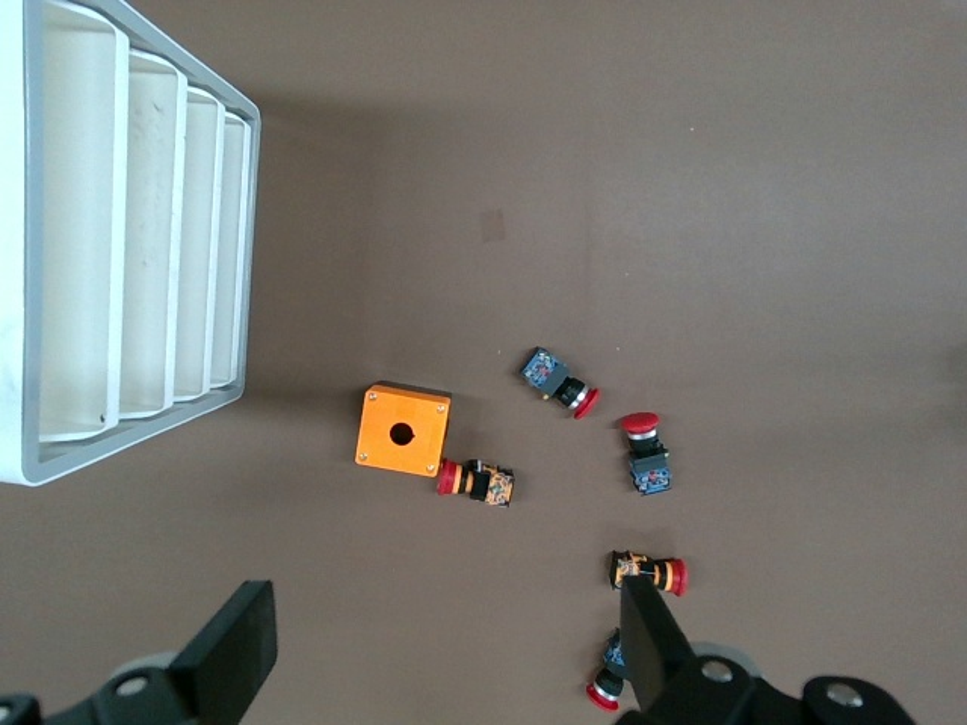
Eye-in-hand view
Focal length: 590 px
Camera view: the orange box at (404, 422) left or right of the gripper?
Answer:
left
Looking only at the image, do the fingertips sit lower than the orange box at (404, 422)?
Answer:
yes
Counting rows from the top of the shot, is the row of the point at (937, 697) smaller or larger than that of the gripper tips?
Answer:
larger
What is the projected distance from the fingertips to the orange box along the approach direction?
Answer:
37.9 centimetres
